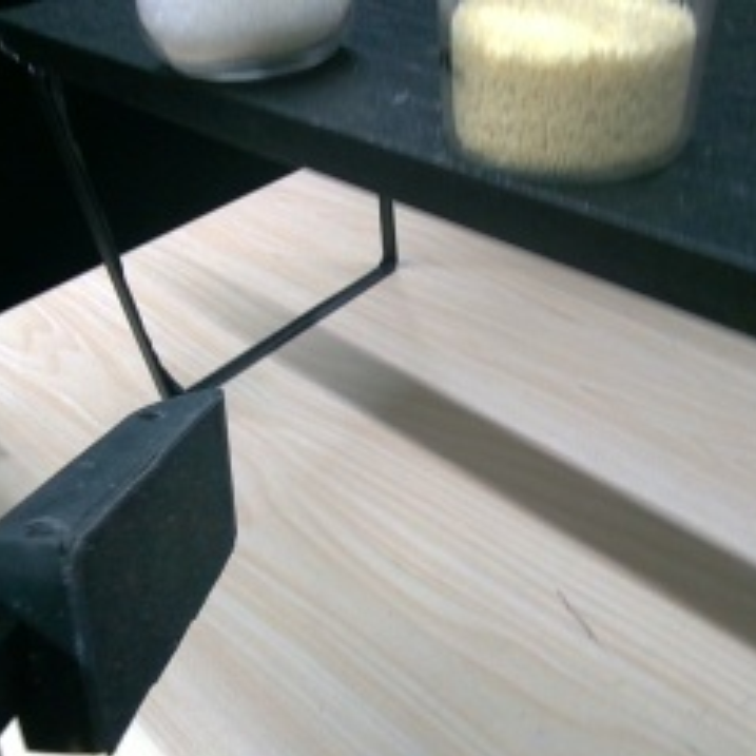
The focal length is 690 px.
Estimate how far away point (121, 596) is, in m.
0.068
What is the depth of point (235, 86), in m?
0.205
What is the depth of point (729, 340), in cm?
45.3
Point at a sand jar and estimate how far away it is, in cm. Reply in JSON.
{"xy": [574, 71], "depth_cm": 13.3}
